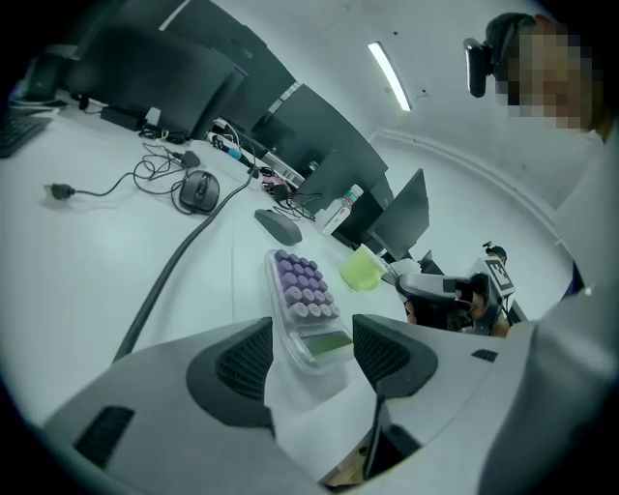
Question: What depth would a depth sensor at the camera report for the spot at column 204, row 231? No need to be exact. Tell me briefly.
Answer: Roughly 152 mm from the viewpoint.

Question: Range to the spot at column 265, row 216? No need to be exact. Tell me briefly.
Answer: 262 mm, roughly.

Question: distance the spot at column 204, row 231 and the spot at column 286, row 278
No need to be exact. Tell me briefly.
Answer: Around 114 mm, point to point.

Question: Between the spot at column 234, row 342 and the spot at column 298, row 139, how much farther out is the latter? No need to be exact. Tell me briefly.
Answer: Around 512 mm, I think.

